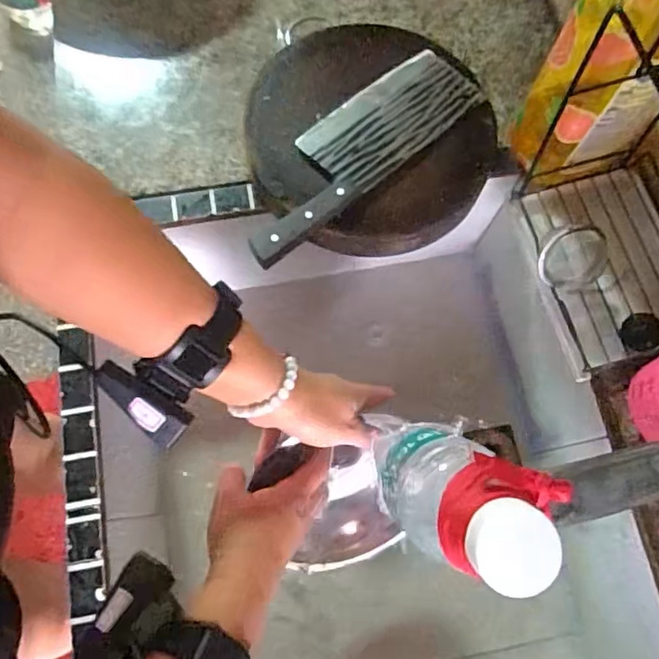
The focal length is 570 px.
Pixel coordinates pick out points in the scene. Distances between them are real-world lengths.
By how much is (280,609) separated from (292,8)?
70.4 centimetres

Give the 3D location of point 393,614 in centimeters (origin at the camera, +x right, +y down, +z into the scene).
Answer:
(7.6, 33.5, 66.8)

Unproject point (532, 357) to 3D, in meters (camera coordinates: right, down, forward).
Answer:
(0.249, 0.034, 0.693)

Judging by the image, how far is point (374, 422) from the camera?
0.468m

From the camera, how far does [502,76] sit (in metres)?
0.668

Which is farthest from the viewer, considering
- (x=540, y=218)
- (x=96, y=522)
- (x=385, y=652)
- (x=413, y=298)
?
(x=413, y=298)

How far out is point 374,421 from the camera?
0.468m

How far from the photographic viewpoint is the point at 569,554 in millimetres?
664

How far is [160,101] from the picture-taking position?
62.5 centimetres

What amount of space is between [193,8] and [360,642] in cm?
77.3

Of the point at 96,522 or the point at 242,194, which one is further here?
the point at 242,194

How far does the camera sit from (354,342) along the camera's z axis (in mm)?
764

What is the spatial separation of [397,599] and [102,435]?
15.48 inches

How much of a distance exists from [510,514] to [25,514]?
0.755m

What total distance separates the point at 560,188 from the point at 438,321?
0.231 meters

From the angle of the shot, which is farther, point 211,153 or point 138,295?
point 211,153

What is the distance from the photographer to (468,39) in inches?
26.89

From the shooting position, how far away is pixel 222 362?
0.371 metres

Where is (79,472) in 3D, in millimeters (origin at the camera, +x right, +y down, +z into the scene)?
(-228, 130, 518)

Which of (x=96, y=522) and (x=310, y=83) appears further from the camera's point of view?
(x=310, y=83)

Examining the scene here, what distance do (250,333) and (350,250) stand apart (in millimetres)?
209

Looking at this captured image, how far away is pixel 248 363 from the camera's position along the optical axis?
1.259 feet

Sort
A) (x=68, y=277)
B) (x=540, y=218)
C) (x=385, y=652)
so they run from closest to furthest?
(x=68, y=277)
(x=540, y=218)
(x=385, y=652)
